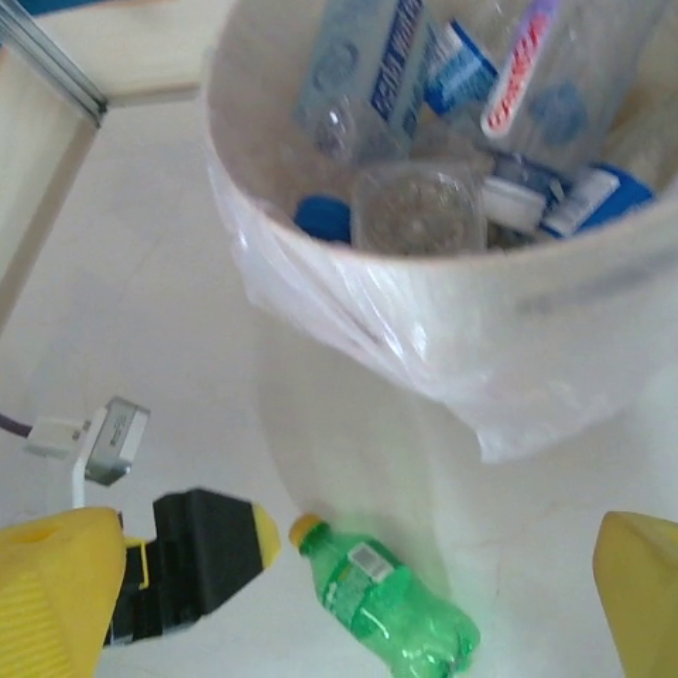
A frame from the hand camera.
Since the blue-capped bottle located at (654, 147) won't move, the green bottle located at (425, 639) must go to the right in the image to meet it.
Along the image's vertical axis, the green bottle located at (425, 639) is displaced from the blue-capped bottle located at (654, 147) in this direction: down.
